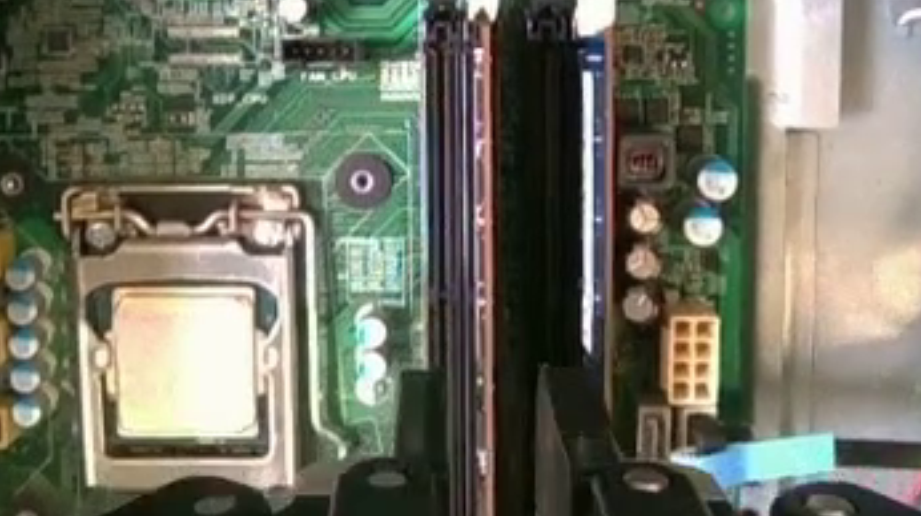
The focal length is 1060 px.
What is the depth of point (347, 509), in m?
0.104
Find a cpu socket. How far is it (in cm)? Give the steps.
Pixel: (195, 277)
Edges: (81, 339), (310, 334)
Size in the image = sqrt((310 - 81)^2 + (339 - 334)^2) = 229 px
Real size ≈ 4.8 cm
Distance = focal length * real size / size in the image = 1060 * 4.8 / 229 = 22.2 cm
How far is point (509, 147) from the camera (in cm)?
20.7
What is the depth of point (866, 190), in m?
0.238
